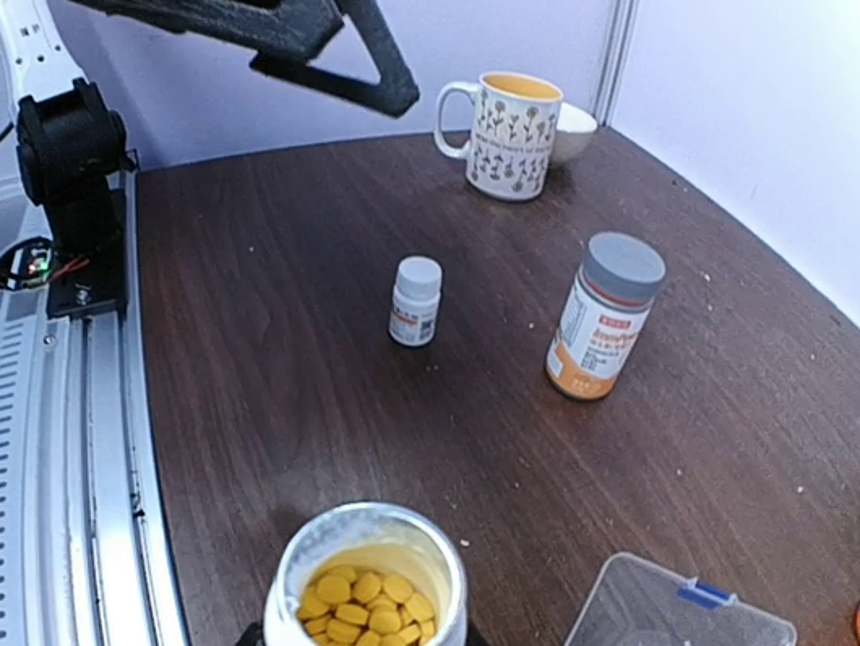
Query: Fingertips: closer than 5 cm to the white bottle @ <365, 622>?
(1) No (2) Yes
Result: (2)
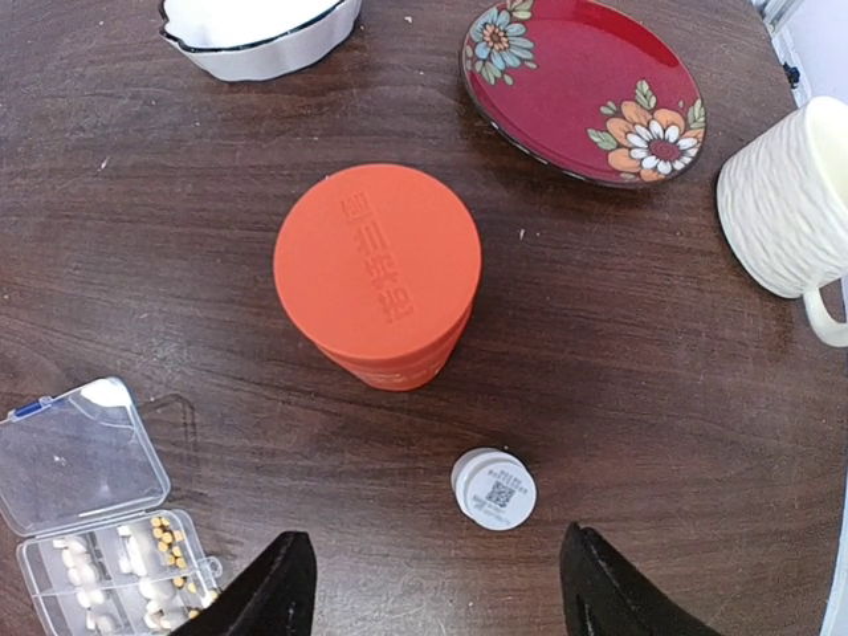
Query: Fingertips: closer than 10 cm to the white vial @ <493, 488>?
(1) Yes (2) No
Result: (1)
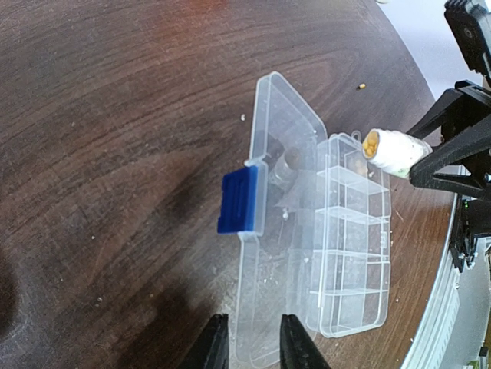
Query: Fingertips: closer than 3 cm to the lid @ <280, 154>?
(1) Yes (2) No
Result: (2)
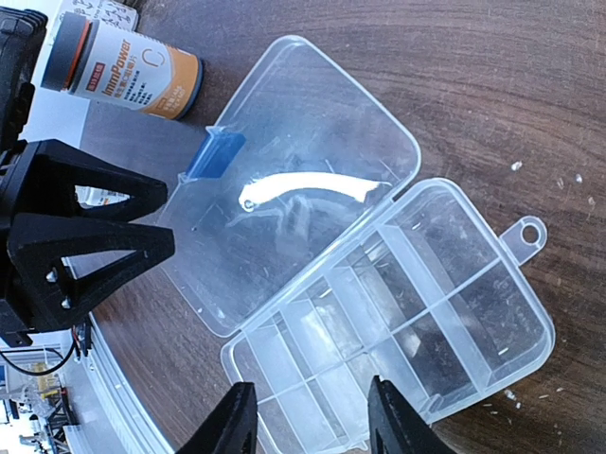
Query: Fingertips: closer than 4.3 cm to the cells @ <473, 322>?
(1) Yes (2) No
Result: (2)
